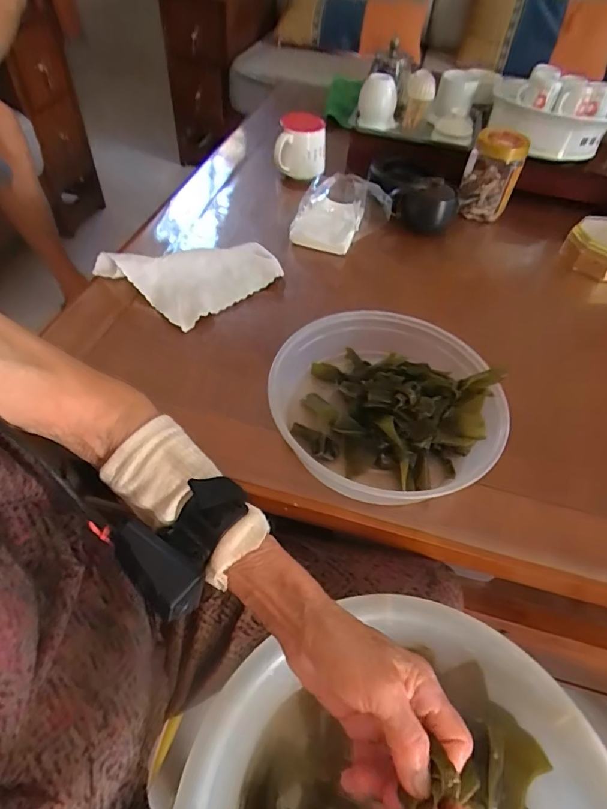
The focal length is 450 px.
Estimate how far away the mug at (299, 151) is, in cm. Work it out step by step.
Edge pixels: (299, 111), (300, 181)
True span ≈ 12.7 cm
Span in pixels = sqrt((300 - 299)^2 + (181 - 111)^2) = 70 px
Depth = focal length * true span / span in pixels = 450 * 12.7 / 70 = 81.6 cm
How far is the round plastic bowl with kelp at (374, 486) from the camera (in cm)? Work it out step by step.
Edge pixels: (268, 404), (509, 406)
True span ≈ 26.1 cm
Span in pixels = sqrt((509 - 268)^2 + (406 - 404)^2) = 241 px
Depth = focal length * true span / span in pixels = 450 * 26.1 / 241 = 48.7 cm
